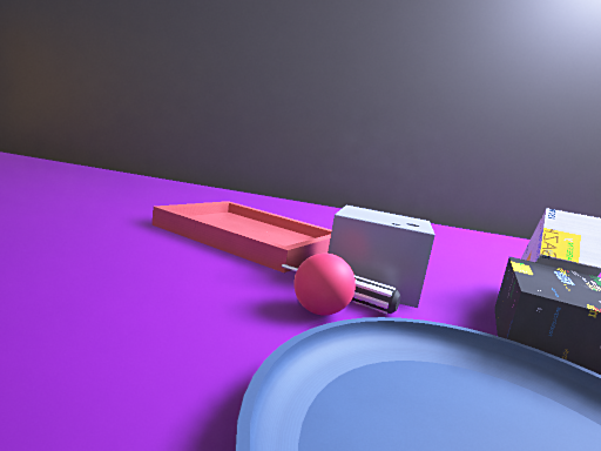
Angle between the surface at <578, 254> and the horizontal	47 deg
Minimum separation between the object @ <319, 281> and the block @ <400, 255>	1.3 inches
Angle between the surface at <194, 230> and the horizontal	90 deg
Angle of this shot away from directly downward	78 deg
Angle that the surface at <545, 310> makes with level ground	90 deg
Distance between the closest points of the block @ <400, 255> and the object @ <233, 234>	0.7 inches
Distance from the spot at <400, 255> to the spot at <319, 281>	3.6 inches
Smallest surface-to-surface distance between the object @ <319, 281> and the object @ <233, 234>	2.2 inches
